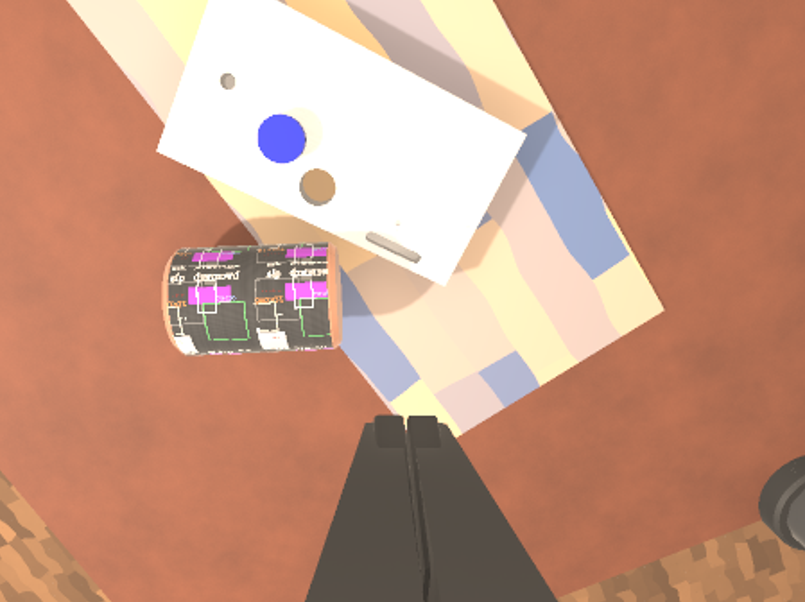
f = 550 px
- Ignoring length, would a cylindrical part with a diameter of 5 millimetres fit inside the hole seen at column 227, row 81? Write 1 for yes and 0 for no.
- 1
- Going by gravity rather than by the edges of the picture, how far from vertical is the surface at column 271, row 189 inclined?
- Roughly 90 deg.
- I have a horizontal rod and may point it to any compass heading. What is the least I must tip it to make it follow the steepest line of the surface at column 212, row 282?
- Roughly 36 deg.
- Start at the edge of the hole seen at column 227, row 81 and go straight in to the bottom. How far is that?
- Roughly 13 millimetres.
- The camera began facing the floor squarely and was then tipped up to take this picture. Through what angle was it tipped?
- Roughly 18 deg.
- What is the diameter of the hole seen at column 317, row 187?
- Roughly 25 millimetres.
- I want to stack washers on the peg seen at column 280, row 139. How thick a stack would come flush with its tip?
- Roughly 11 millimetres.
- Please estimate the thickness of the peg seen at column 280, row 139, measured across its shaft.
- Roughly 30 millimetres.
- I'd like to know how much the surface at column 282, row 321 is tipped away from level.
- Roughly 8 deg.
